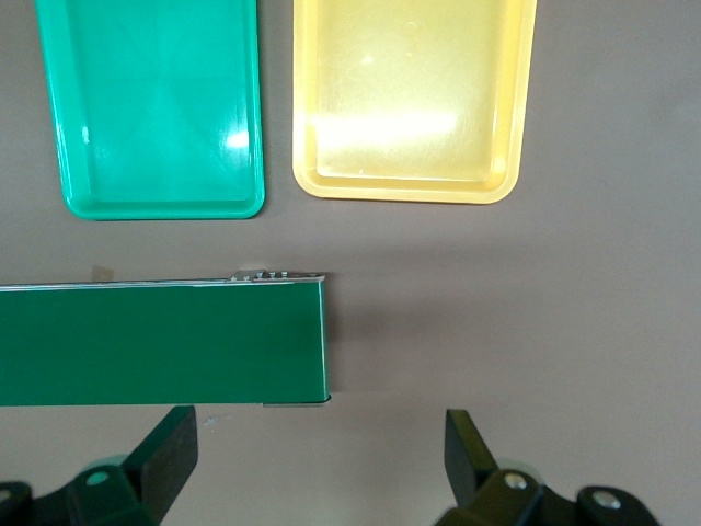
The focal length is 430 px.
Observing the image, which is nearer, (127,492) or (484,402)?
(127,492)

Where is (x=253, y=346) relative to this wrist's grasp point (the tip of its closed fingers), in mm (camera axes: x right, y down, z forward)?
(-107, 37, 338)

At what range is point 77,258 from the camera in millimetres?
562

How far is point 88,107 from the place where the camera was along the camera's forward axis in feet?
1.714

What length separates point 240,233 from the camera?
54.7cm

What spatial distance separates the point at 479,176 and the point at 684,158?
246 millimetres

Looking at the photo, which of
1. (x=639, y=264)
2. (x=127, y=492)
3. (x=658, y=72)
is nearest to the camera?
(x=127, y=492)

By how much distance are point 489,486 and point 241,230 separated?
0.488 metres

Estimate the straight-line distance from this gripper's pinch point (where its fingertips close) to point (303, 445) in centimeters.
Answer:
48.7

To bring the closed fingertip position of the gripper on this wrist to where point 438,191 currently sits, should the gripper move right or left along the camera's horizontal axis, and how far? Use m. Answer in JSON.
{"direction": "right", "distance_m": 0.113}

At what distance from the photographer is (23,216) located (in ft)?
1.816

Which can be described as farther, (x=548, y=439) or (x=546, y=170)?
(x=548, y=439)

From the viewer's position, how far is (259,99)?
49.7 centimetres

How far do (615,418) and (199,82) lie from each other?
0.700 metres

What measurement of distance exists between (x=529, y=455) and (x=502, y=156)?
1.362ft

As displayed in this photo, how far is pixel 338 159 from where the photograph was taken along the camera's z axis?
523 millimetres

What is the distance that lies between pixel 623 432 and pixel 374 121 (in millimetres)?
540

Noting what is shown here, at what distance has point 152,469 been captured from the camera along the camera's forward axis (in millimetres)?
117

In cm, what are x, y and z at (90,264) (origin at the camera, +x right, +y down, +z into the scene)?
(-35.2, 0.0, 56.3)

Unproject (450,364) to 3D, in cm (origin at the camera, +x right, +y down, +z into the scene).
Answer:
(13.1, 13.4, 57.2)

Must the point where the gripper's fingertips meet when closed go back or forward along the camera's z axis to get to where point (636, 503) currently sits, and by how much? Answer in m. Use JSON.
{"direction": "back", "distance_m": 0.069}

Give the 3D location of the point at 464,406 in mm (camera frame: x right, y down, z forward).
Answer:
(154, 195, 583)

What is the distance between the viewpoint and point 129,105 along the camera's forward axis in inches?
20.47

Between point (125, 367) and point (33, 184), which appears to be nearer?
point (125, 367)

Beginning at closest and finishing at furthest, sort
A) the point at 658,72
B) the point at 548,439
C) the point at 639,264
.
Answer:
the point at 658,72, the point at 639,264, the point at 548,439

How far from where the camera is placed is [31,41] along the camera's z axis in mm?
510

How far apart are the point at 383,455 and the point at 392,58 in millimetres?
526
